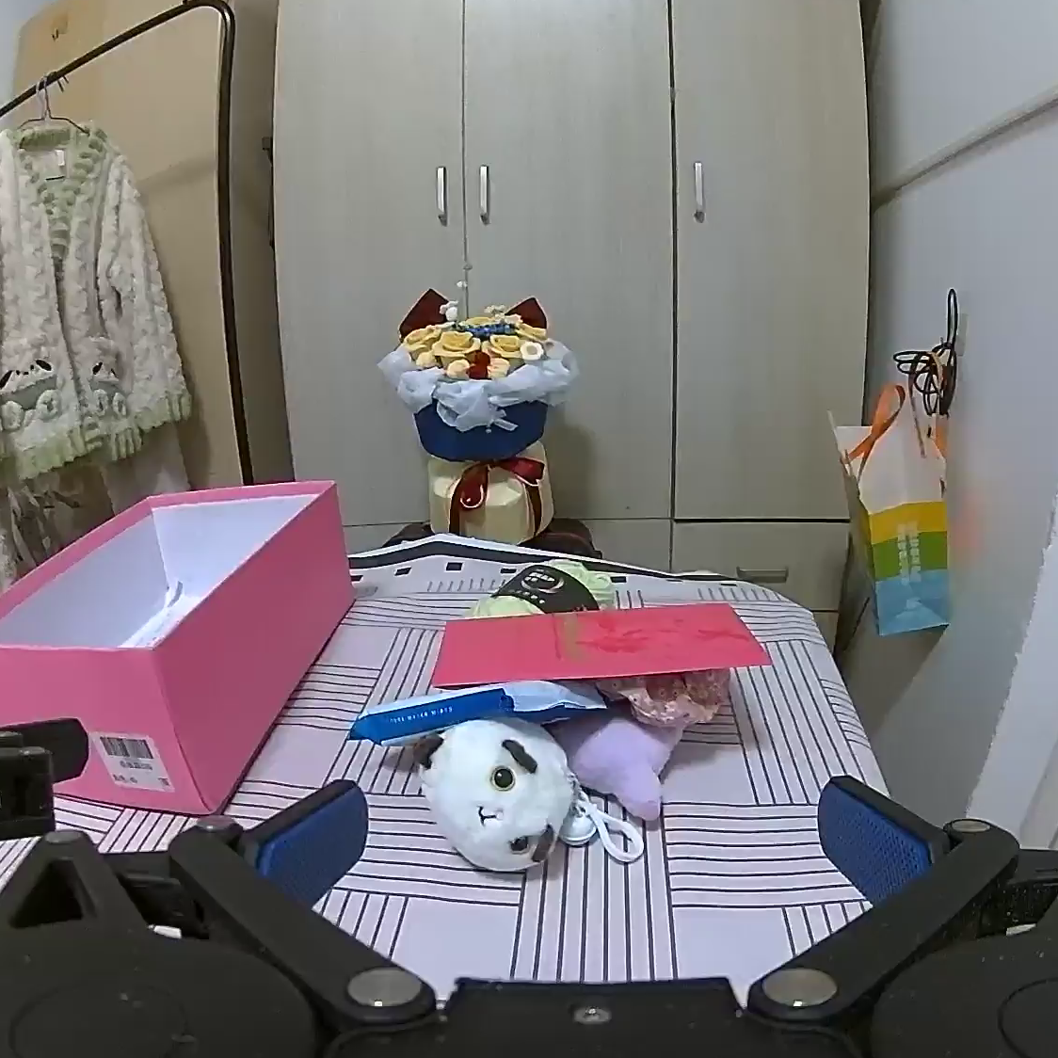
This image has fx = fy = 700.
[request] In a top-to-bottom list of what's in the photo, would the yarn ball be placed after the white plush toy?
[reply] no
[request] If the two objects were slid sideways until they lined up along the camera's line of sight, which would block the other from view, the yarn ball or the white plush toy?
[reply] the white plush toy
[request] To drag a selection box from the center of the white plush toy to the center of the yarn ball in top-origin pixel coordinates, would the y displacement be negative or positive?
[reply] negative
[request] Suppose the lens is sharp at the distance of the white plush toy. Is the yarn ball blurry from being behind the focus or in front of the focus?
[reply] behind the focus
